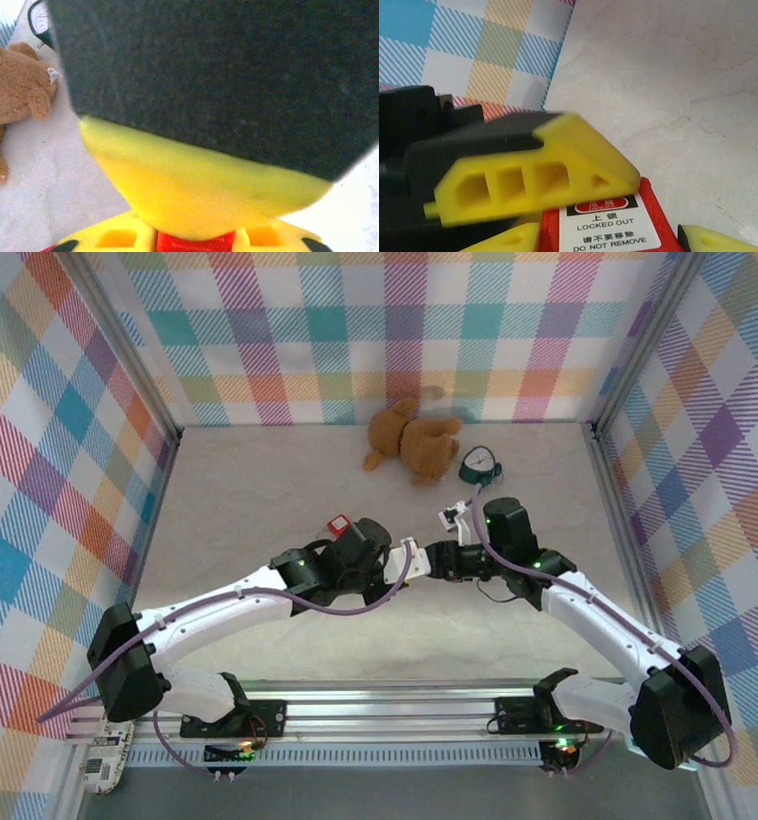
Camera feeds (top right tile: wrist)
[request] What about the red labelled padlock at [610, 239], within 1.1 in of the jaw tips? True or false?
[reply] True
